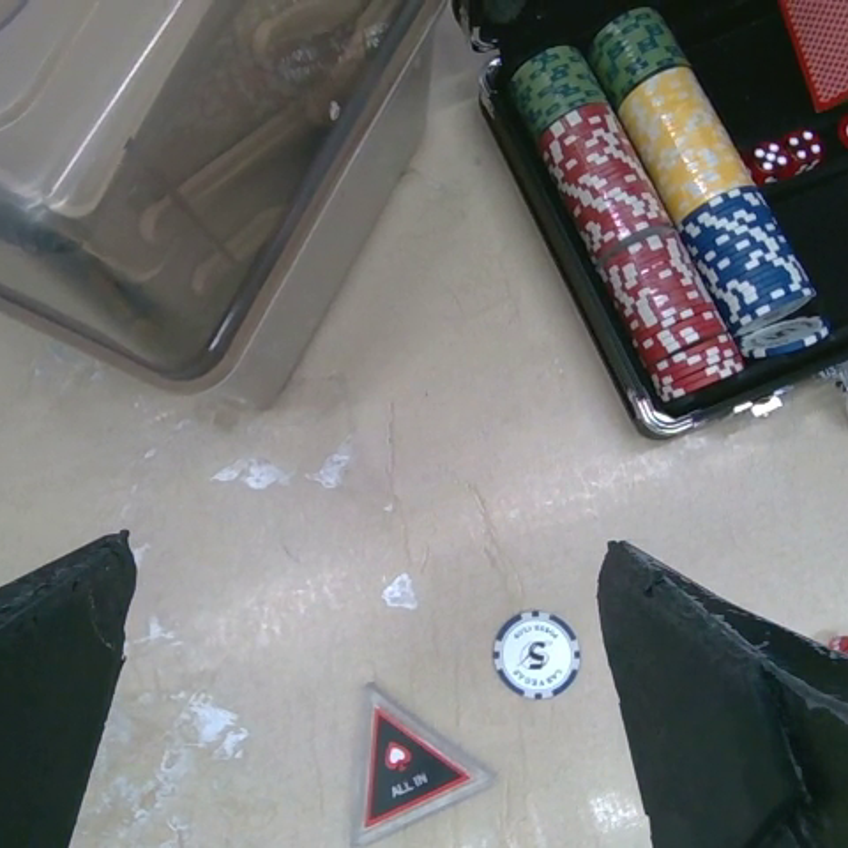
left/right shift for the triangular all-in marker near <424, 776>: right by 1.6 cm
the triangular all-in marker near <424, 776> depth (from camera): 34.4 cm
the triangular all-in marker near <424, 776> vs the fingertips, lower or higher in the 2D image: lower
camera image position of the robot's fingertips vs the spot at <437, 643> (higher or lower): higher
